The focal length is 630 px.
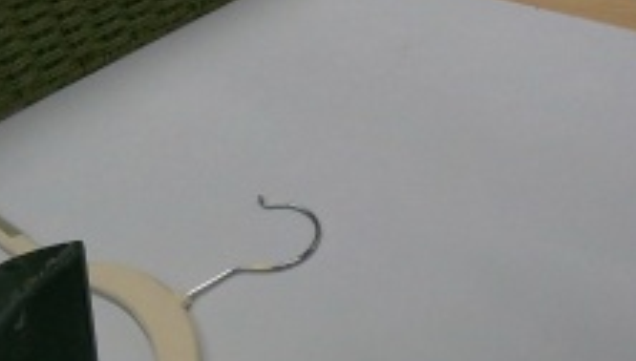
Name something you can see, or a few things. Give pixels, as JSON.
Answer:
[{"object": "cream hanger", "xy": [164, 342]}]

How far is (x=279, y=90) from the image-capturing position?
420 millimetres

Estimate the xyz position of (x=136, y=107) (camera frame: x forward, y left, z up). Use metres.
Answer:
(0.424, 0.122, 0.049)

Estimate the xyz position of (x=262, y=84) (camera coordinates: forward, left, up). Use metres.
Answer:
(0.427, 0.038, 0.064)

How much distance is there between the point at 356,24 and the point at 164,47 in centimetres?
14.7

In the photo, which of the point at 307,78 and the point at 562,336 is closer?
the point at 562,336

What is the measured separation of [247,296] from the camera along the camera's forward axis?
28.3cm

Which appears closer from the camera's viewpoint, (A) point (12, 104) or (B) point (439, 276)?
(B) point (439, 276)

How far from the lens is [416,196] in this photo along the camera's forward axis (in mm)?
323

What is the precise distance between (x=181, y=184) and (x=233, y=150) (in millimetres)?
39

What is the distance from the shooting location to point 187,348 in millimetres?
258

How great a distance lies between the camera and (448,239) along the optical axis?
29.6 centimetres

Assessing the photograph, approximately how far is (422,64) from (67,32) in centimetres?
24.6

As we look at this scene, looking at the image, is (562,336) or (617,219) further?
(617,219)

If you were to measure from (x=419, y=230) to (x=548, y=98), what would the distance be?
5.34 inches

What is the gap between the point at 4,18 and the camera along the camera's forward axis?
0.407m

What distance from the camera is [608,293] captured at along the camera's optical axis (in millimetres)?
260

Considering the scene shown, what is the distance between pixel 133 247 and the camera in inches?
12.49
